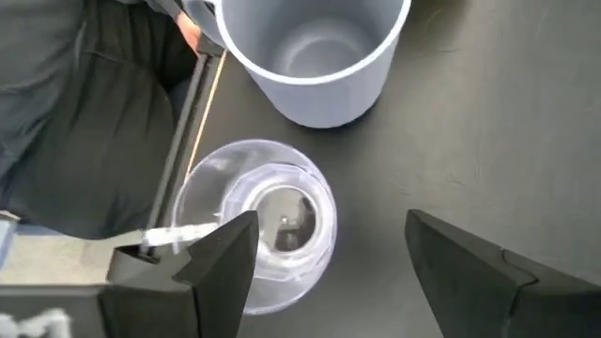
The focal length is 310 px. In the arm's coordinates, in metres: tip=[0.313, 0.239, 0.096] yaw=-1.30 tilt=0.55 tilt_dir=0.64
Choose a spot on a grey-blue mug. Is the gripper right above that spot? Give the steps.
Grey-blue mug: at (314, 46)
Spot straight below the gripper: (349, 220)
Gap right in the picture ≈ -0.024 m
Gap up in the picture ≈ 0.130 m
Picture right, in the arm's axes = (cos(yaw), sin(yaw)) = (cos(-1.30), sin(-1.30)) = (0.267, -0.964)
Picture up, in the arm's axes = (-sin(yaw), cos(yaw)) = (0.964, 0.267)
Move = gap right · picture right + gap up · picture up = -0.024 · (0.267, -0.964) + 0.130 · (0.964, 0.267) = (0.119, 0.058) m
Goal = tip + move = (0.313, 0.239) + (0.119, 0.058) = (0.432, 0.297) m
Length of the move = √(0.119² + 0.058²) = 0.132 m
Lined up (within 0.02 m)? 0.132 ≥ 0.02, so no
